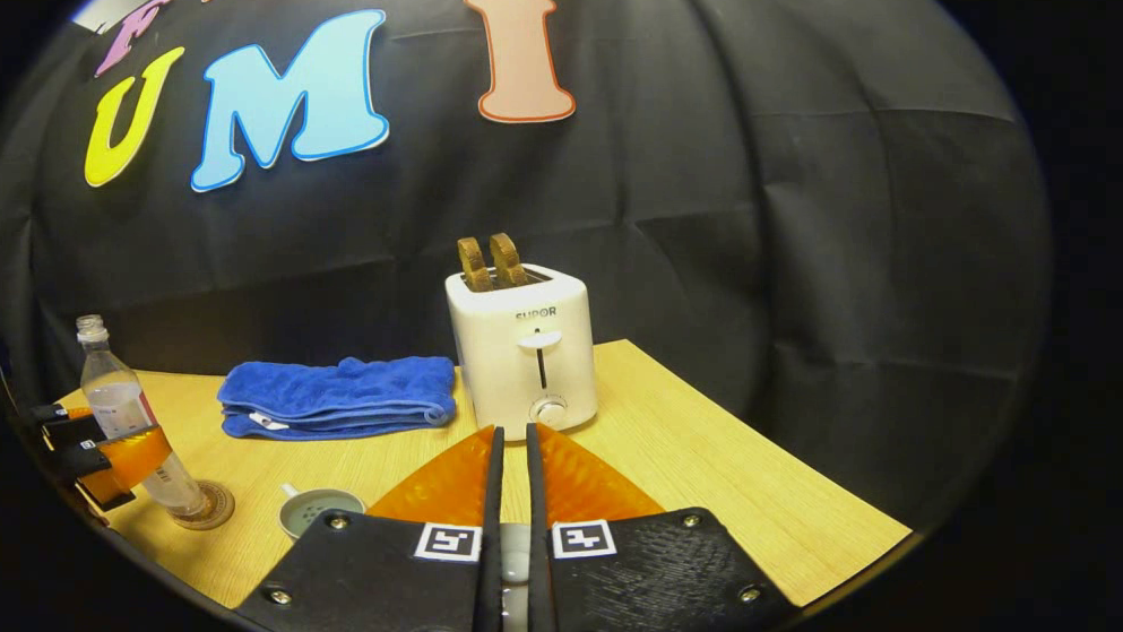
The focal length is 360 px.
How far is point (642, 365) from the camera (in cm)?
46.1
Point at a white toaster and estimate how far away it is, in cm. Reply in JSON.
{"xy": [521, 327], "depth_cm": 30.3}
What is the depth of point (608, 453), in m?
0.280
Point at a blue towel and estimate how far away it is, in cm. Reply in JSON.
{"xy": [300, 403], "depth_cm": 37.0}
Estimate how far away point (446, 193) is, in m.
0.514
